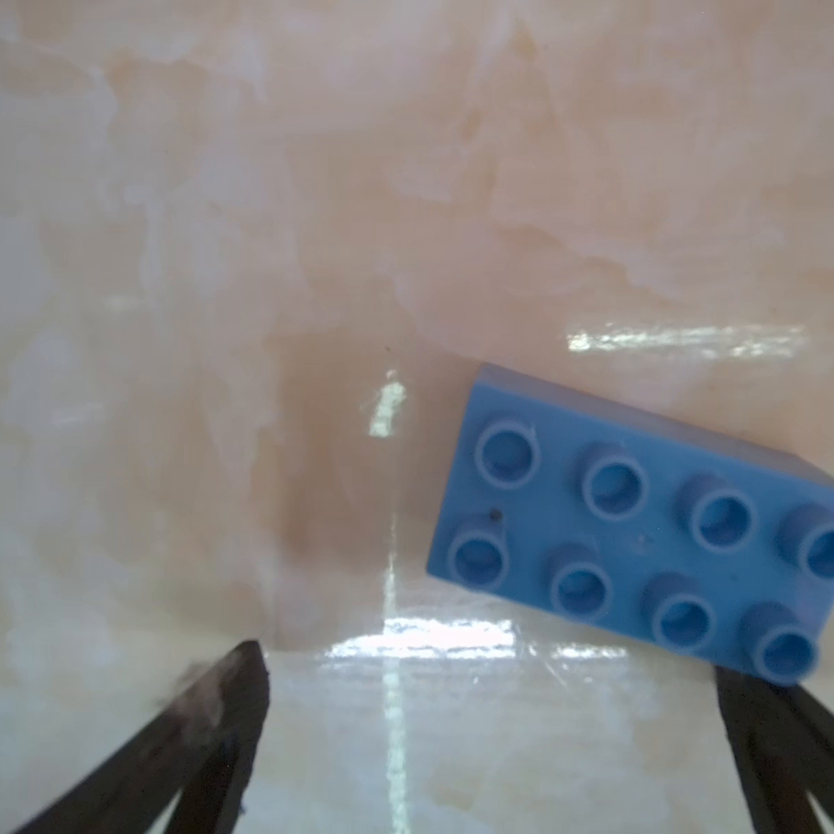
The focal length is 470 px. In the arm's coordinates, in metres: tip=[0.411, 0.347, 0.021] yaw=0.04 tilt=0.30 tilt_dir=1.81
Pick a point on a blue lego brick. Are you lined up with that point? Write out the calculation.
Blue lego brick: at (616, 516)
Going straight down, the gripper lands at: (484, 658)
Offset right in the picture: about 0.020 m
Offset up in the picture: about 0.040 m
Picture right, in the arm's axes = (cos(yaw), sin(yaw)) = (cos(0.04), sin(0.04)) = (0.999, 0.040)
Picture up, in the arm's axes = (-sin(yaw), cos(yaw)) = (-0.040, 0.999)
Move = offset right * picture right + offset up * picture up = 0.020 * (0.999, 0.040) + 0.040 * (-0.040, 0.999) = (0.018, 0.041) m
Goal = tip + move = (0.411, 0.347) + (0.018, 0.041) = (0.429, 0.388) m
Distance to move = sqrt(0.018^2 + 0.041^2) = 0.045 m
Lined up (within 0.02 m)? 0.045 >= 0.02, so no
